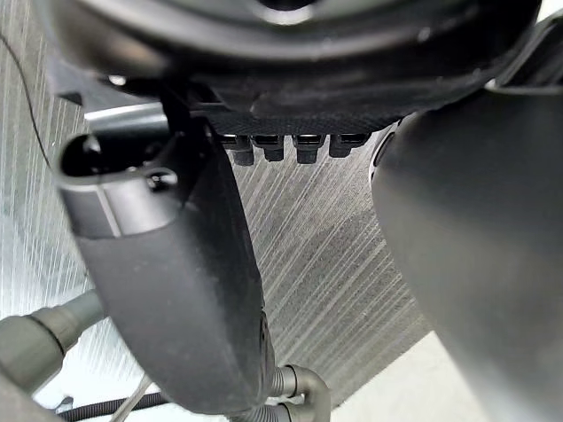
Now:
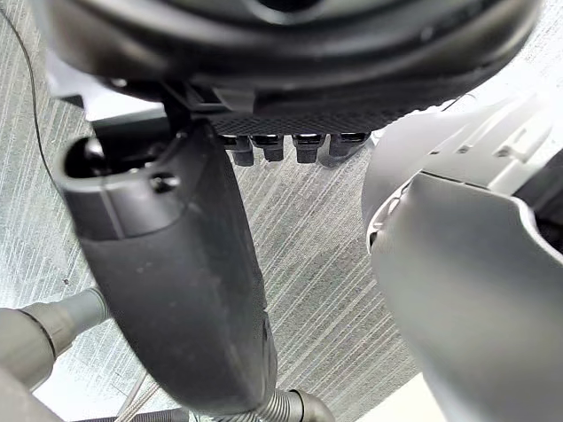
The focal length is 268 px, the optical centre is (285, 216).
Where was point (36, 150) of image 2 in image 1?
[40, 153]
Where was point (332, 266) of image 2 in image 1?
[329, 246]
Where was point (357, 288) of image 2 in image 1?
[355, 265]
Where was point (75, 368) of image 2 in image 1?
[104, 351]
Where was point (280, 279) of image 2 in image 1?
[280, 261]
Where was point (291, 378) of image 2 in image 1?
[299, 350]
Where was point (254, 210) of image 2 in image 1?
[249, 197]
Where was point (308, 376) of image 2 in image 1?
[315, 348]
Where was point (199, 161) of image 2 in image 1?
on the gripper
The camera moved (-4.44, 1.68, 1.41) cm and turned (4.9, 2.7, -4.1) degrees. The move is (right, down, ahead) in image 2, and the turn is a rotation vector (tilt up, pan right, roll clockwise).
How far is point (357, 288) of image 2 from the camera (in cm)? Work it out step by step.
In image 1: (355, 265)
Lens distortion: small
Corrected for the turn = (355, 265) rotated by (-4.9, -2.7, 4.1) degrees = (338, 293)
Parallax in x = 338 − 357 = -19 px
Pixels from centre = 338 − 285 = 53 px
Depth = (focal length × move right − pixels from centre × move ahead) / parallax = (268 × (-4.44) − 53 × 1.41) / (-19) = (-1189.92 − 74.73) / (-19) = -1264.65 / (-19) = 66.6 cm
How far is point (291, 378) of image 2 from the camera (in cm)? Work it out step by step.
In image 1: (299, 350)
Lens distortion: small
Corrected for the turn = (299, 350) rotated by (-4.9, -2.7, 4.1) degrees = (276, 380)
Parallax in x = 276 − 291 = -15 px
Pixels from centre = 276 − 285 = -9 px
Depth = (focal length × move right − pixels from centre × move ahead) / parallax = (268 × (-4.44) − (-9) × 1.41) / (-15) = (-1189.92 − (-12.69)) / (-15) = -1177.23 / (-15) = 78.5 cm
